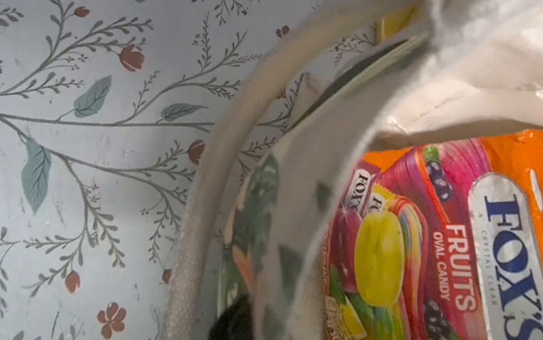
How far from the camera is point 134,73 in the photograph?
0.277 metres

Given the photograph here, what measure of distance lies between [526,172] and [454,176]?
0.034 meters

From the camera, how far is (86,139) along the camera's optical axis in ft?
0.865

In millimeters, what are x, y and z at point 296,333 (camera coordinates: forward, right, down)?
(292, 15, 93)

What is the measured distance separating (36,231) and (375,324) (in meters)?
0.200

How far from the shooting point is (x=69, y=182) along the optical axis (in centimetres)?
25.9

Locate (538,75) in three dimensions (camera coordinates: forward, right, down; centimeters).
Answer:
(10.3, 6.4, -2.2)

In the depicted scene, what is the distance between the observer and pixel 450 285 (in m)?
0.238

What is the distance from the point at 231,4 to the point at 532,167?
0.702 ft

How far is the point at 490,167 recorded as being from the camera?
0.229m

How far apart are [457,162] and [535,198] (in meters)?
0.039

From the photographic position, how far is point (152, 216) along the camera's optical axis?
27.7 cm

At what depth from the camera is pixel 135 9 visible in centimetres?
27.9

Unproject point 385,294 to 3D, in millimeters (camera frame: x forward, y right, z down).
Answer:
(255, 63, 62)

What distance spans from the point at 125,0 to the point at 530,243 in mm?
271

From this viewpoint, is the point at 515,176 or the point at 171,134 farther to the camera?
the point at 171,134

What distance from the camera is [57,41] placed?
0.260m

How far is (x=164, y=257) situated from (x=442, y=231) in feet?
0.536

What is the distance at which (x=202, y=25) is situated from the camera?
297 millimetres
